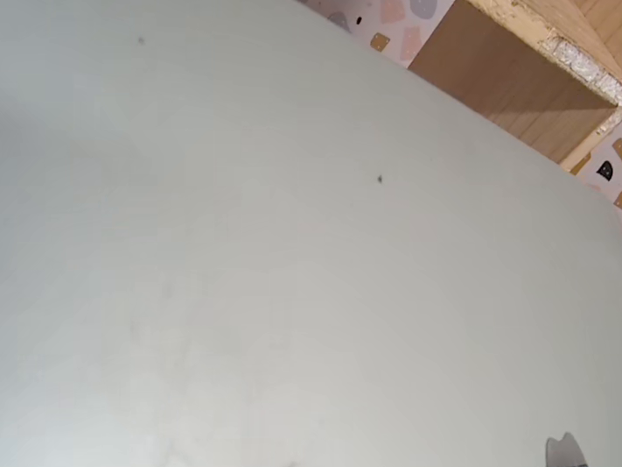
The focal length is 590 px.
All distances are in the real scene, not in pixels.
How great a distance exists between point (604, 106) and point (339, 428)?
1.215 feet

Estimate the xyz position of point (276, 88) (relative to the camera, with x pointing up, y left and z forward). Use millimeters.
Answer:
(24, 6, 119)

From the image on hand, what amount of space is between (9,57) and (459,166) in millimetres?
122

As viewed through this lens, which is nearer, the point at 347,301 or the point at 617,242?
the point at 347,301

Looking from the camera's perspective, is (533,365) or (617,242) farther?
(617,242)

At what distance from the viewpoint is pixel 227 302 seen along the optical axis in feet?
0.28

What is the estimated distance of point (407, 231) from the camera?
5.25 inches

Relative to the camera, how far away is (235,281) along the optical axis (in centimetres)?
8.8

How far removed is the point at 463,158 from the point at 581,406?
0.08 m

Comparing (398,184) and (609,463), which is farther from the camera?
(609,463)

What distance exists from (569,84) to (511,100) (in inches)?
1.89

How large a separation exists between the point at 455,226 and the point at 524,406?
0.152ft

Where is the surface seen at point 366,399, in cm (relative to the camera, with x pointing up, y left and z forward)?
(-2.7, -1.0, 9.8)

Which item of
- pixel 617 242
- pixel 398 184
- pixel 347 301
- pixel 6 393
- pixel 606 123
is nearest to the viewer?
pixel 6 393

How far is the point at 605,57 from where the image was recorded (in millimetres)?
381

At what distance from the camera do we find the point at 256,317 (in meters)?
0.09

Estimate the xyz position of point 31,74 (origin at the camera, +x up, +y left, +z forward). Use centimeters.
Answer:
(1.7, 3.4, 8.0)

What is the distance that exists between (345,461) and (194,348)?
0.101 ft

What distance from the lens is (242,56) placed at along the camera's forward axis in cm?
11.4

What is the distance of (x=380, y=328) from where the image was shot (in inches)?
4.34

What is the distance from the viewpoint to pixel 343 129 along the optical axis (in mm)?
132

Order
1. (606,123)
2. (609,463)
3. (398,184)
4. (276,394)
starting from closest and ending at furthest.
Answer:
(276,394) < (398,184) < (609,463) < (606,123)

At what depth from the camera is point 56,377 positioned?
64mm
